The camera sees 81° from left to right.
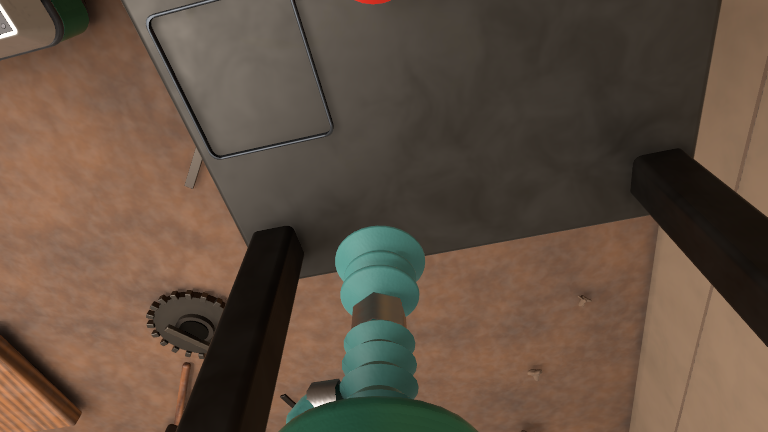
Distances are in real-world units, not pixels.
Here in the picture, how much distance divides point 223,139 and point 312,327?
1.46 m

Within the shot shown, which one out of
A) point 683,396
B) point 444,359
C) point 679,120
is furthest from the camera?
point 444,359

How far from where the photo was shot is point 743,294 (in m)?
0.33

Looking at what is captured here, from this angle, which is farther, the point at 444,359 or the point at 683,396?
the point at 444,359

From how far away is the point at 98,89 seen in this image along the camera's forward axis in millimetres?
1249

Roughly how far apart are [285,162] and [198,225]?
118.0 cm

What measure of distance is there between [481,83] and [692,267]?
1299mm

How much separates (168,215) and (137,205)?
0.10 meters

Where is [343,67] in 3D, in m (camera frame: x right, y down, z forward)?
(-0.037, -0.135, 0.407)

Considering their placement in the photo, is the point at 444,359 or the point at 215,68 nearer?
the point at 215,68

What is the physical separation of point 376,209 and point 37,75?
1.25 m

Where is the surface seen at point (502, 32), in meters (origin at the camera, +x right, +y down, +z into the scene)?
(0.104, -0.160, 0.391)

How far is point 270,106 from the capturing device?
427mm

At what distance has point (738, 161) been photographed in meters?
1.07

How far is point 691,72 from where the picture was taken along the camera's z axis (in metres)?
0.41

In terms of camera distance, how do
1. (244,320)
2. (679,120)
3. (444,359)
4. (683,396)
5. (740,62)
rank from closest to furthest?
(244,320) < (679,120) < (740,62) < (683,396) < (444,359)

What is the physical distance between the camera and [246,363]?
0.35 meters

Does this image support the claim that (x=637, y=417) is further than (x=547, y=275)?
Yes

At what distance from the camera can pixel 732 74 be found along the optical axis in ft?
3.38

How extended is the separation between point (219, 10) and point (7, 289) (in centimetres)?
186.4

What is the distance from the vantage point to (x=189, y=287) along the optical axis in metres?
1.67

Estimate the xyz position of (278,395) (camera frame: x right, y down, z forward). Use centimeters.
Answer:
(-48.5, 82.5, 205.6)

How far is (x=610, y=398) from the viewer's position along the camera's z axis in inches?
82.31
